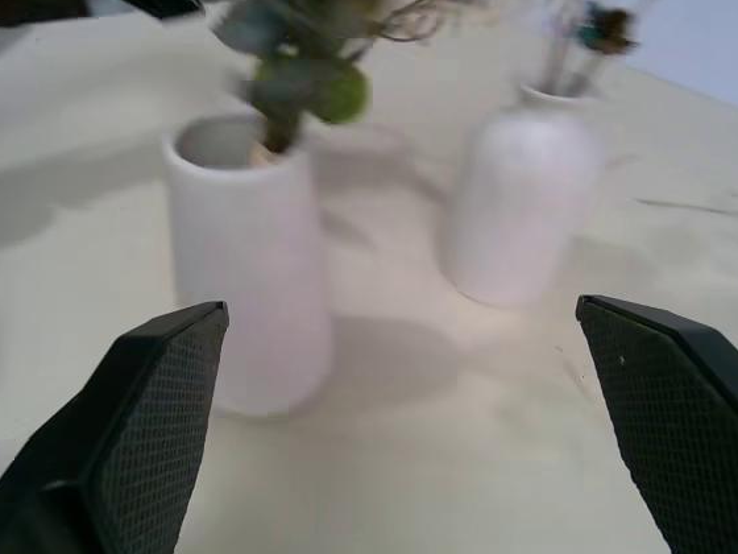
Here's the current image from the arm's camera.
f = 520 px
1. What's the distance to the spot at pixel x=554, y=104 from the camera position (centimetres)?
Roughly 25.5 cm from the viewpoint.
2. which one is more distant the spot at pixel x=131, y=413 or the bottle vase
Not visible? Then just say 'None'.
The bottle vase, it's more distant.
